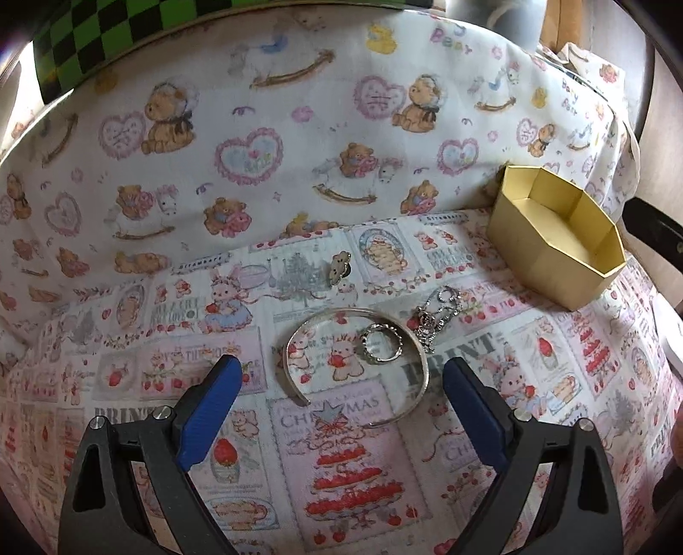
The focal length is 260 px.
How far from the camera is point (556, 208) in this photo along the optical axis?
7.34 inches

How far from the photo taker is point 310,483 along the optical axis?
0.086 m

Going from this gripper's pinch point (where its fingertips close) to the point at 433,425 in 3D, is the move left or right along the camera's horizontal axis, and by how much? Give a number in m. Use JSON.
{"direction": "right", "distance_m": 0.042}

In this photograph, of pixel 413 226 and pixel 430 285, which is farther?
pixel 413 226

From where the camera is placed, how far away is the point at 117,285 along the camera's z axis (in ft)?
0.484

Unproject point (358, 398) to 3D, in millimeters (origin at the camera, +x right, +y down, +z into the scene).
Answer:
(8, 51, 110)

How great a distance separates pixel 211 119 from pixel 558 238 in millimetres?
270

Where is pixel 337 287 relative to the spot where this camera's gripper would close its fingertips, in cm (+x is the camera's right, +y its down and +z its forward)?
(-0.1, -3.4, 1.7)

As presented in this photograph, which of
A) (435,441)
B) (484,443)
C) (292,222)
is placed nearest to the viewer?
(484,443)

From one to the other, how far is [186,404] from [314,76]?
0.146 metres

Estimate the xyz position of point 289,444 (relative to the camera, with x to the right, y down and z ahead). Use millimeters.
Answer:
(-22, 68, 96)

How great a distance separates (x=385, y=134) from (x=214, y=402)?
15.6 centimetres

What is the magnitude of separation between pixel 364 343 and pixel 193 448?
9.1 centimetres

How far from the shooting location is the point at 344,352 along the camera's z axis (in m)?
0.124

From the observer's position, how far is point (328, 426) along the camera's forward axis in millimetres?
102

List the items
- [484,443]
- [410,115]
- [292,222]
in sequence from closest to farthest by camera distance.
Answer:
[484,443] < [410,115] < [292,222]

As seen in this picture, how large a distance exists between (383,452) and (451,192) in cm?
17.8

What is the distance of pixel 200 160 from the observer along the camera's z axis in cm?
11.1

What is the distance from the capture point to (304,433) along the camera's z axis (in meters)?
0.100

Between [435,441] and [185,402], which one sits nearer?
[185,402]

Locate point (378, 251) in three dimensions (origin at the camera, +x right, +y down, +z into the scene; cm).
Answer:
(2.5, -2.1, 16.4)

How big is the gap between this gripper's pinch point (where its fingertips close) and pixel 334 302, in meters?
0.028

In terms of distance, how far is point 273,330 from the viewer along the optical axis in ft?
0.427

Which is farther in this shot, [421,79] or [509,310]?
[509,310]

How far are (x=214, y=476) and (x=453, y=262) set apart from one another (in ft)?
0.585

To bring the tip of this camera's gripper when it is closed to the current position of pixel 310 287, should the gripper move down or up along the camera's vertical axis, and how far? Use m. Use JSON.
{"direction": "up", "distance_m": 0.033}

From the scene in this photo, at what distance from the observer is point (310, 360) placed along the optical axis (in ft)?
0.399
